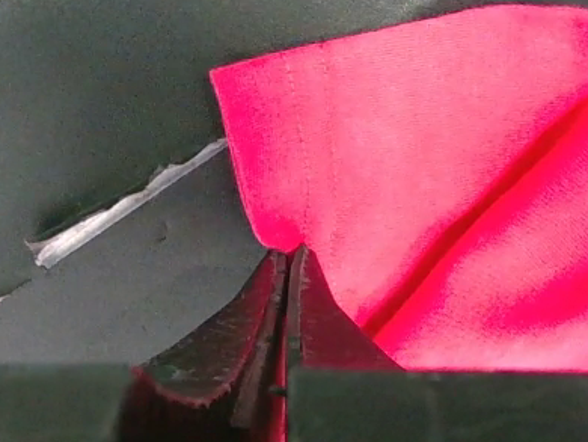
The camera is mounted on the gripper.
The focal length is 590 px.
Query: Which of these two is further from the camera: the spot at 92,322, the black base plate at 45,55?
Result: I'd go with the spot at 92,322.
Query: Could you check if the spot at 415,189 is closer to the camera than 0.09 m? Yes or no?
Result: no
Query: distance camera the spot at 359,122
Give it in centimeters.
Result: Roughly 13.2 cm.
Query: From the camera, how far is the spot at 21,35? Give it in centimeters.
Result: The spot at 21,35 sits about 11.9 cm away.
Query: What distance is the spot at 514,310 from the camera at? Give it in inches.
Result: Somewhere near 5.8 in.
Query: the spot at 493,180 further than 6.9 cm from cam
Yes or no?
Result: yes
